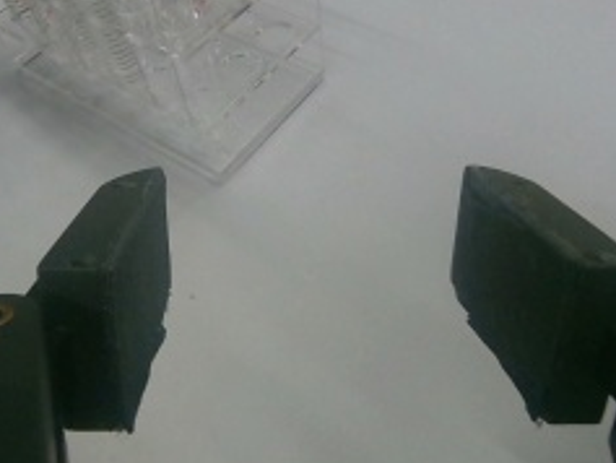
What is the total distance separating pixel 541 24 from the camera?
0.290 m

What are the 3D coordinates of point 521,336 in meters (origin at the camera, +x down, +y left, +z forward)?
(0.015, -0.031, 0.085)

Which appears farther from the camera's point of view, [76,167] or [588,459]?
[76,167]

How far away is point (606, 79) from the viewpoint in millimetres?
266

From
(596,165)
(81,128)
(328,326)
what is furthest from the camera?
(81,128)

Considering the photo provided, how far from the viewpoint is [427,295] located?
0.695ft

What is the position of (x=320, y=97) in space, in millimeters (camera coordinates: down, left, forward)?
(-65, -6, 273)

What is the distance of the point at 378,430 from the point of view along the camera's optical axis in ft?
0.611

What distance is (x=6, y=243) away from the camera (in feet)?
0.774

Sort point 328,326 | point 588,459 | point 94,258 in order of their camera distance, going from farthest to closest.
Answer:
point 328,326 > point 588,459 > point 94,258

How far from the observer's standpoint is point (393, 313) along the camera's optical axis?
8.21 inches

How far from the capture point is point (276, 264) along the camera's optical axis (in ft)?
0.731

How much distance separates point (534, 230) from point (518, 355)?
0.75 inches

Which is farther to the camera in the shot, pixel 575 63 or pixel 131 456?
pixel 575 63

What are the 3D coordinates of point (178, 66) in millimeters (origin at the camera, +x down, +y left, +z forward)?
(-58, 46, 195)

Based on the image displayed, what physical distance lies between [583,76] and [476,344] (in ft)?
0.484

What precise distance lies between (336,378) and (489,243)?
0.386 feet

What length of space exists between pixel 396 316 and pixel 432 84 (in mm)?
123

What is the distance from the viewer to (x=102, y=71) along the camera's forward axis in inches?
9.90

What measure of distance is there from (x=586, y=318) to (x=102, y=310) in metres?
0.063

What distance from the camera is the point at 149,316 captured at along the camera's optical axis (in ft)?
0.286

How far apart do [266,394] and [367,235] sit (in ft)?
0.242

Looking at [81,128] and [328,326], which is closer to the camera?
[328,326]
